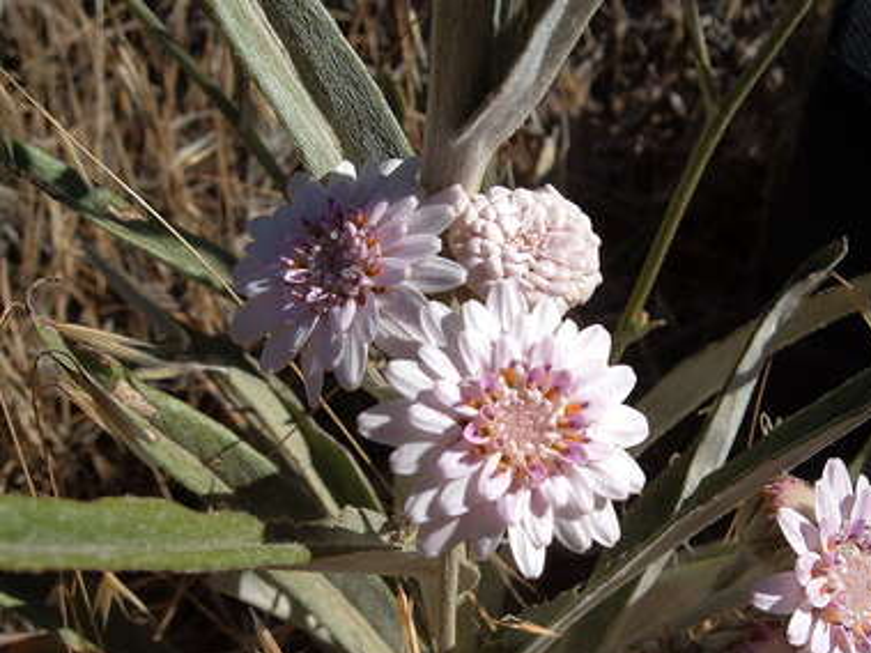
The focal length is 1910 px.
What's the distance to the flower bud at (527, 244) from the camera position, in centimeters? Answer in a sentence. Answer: Along the camera's viewing axis, the flower bud at (527, 244) is 18.0 centimeters out.
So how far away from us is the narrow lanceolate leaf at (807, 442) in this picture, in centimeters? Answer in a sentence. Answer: Along the camera's viewing axis, the narrow lanceolate leaf at (807, 442) is 17.5 centimeters out.
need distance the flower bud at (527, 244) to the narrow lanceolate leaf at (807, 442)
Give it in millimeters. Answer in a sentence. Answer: Measured point to point, the flower bud at (527, 244) and the narrow lanceolate leaf at (807, 442) are 32 millimeters apart.
